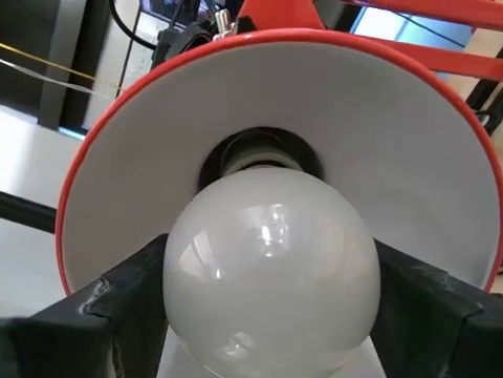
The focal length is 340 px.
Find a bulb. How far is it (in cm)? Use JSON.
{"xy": [271, 271], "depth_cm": 7.5}
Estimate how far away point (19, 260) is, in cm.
279.1
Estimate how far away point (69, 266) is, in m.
0.13
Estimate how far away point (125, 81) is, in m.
2.83
